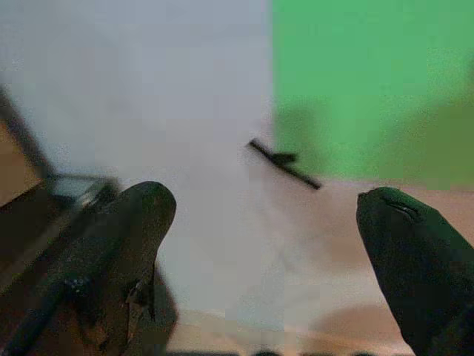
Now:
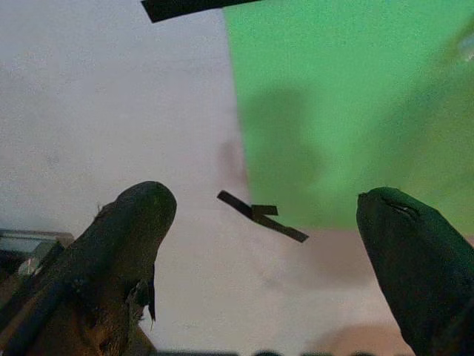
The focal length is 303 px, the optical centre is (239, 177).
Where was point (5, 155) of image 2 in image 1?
[77, 102]
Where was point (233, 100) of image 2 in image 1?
[269, 56]
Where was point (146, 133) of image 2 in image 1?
[195, 84]
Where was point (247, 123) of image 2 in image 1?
[279, 76]
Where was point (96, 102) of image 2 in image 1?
[159, 56]
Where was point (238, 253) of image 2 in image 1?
[261, 200]
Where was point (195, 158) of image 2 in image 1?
[233, 107]
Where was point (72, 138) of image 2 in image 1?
[134, 88]
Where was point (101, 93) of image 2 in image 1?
[164, 48]
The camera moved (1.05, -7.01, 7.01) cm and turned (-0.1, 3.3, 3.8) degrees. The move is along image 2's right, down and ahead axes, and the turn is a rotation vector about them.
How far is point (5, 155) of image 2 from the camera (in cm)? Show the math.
Same point in image 1: (77, 102)
Lens distortion: small
Corrected for the turn = (77, 102) rotated by (0.1, -3.3, -3.8) degrees = (49, 111)
Parallax in x = 49 - 5 = 44 px
Pixels from centre = 49 - 239 = -190 px
Depth = (focal length × move right - pixels from centre × move ahead) / parallax = (303 × 1.05 - (-190) × 7.01) / 44 = (318.15 - (-1331.9)) / 44 = 1650.05 / 44 = 37.5 cm
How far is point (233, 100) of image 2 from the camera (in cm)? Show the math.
Same point in image 1: (269, 56)
Lens distortion: small
Corrected for the turn = (269, 56) rotated by (0.1, -3.3, -3.8) degrees = (243, 55)
Parallax in y = 55 - 100 = -45 px
Pixels from centre = 55 - 177 = -122 px
Depth = (focal length × move down - pixels from centre × move ahead) / parallax = (303 × (-7.01) - (-122) × 7.01) / (-45) = (-2124.03 - (-855.22)) / (-45) = -1268.81 / (-45) = 28.2 cm
